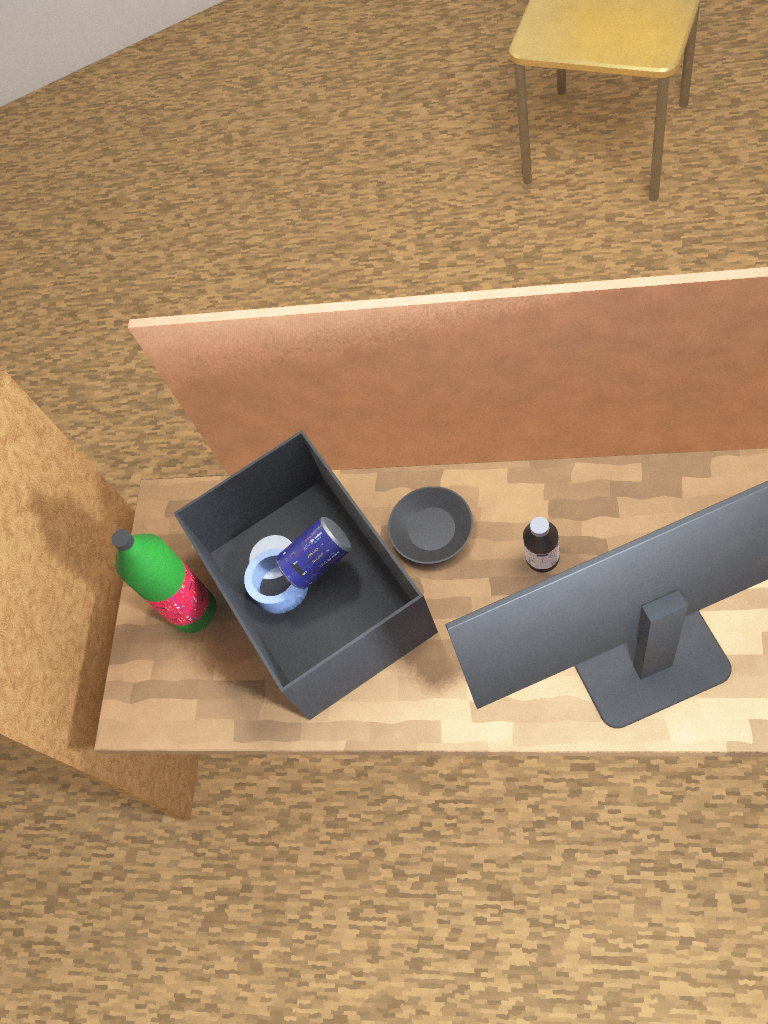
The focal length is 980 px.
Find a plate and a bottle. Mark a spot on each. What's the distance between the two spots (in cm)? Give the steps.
Plate: at (430, 524), depth ≈ 174.0 cm
Bottle: at (541, 545), depth ≈ 158.1 cm
Difference in the image plane ≈ 17.5 cm
Depth difference = 174.0 - 158.1 = 15.9 cm
Total distance = sqrt(difference in the image plane^2 + depth difference^2) = sqrt(17.5^2 + 15.9^2) = 23.6 cm
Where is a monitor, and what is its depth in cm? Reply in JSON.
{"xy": [622, 613], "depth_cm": 132.0}
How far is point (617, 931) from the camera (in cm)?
202.2
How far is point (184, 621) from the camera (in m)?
1.686
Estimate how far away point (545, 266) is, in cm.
281.0
